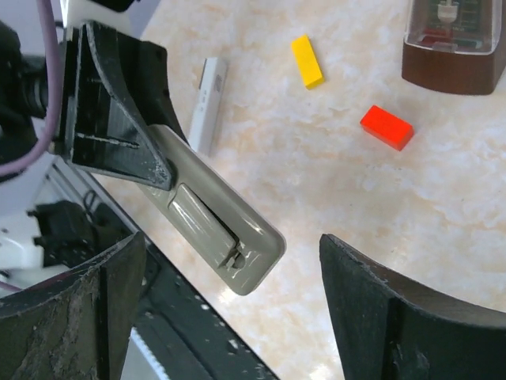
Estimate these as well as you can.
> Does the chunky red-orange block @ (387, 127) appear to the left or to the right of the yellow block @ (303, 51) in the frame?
Right
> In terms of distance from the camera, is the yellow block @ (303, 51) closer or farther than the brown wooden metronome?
Farther
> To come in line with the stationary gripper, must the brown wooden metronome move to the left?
Yes
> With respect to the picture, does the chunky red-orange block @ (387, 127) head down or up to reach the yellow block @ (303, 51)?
Up
